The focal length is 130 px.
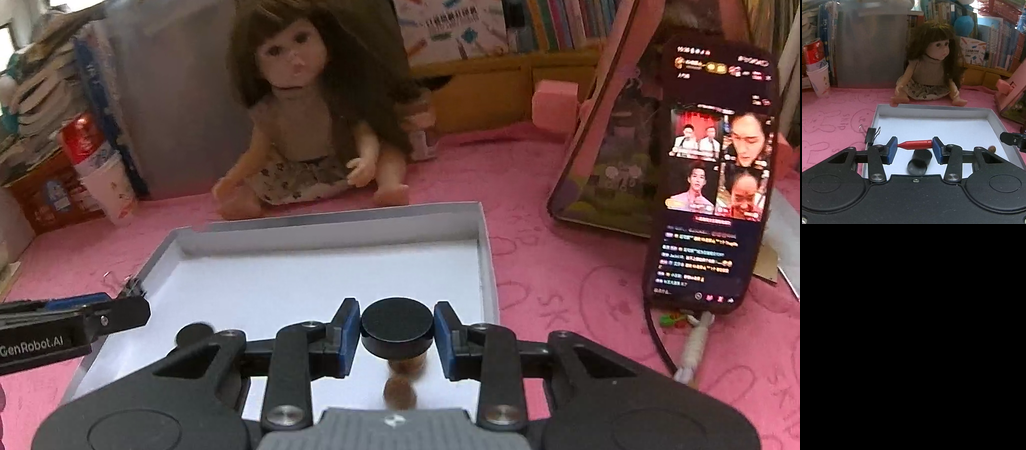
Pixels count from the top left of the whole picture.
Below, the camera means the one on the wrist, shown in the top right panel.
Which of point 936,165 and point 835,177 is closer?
point 835,177

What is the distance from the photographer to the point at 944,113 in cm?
30.4

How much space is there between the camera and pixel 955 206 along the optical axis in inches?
1.59

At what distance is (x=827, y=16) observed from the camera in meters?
0.239

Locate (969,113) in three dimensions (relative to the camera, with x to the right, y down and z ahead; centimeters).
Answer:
(14.4, 0.5, 31.2)

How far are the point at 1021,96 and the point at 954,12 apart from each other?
36.7 cm

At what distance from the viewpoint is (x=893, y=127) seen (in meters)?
0.274

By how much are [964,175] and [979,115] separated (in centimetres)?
18.1

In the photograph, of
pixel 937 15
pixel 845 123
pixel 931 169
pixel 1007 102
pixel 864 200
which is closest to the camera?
pixel 864 200

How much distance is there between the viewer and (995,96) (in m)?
0.408

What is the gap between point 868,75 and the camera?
39.2 cm

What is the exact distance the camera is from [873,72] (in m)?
0.390

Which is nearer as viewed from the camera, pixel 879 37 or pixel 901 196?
pixel 901 196

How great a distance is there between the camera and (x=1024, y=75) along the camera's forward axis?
0.273 m

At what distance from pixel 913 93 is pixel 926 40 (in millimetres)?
155

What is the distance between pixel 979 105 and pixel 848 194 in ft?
1.389

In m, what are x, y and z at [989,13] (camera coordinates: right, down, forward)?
(0.315, -0.412, 0.350)
